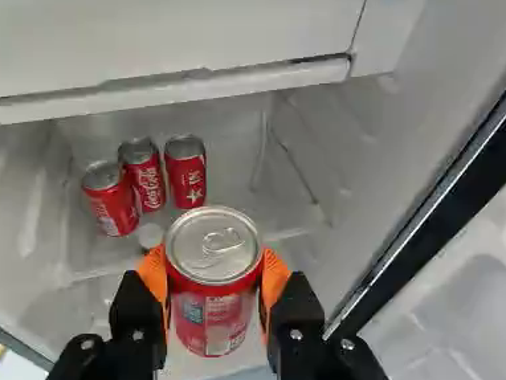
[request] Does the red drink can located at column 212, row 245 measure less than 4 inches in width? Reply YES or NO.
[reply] YES
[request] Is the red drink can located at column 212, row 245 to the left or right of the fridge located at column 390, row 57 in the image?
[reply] left
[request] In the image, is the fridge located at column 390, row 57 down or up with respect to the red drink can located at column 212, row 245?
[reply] up
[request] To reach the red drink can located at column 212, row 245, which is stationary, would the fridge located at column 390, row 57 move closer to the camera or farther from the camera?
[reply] closer
